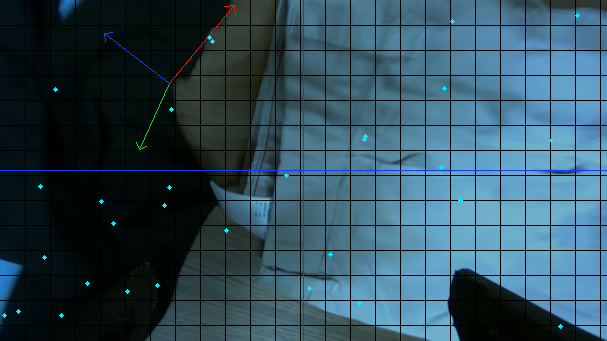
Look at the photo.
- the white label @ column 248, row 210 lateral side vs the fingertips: Left
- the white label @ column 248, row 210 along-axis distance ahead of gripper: 13.5 cm
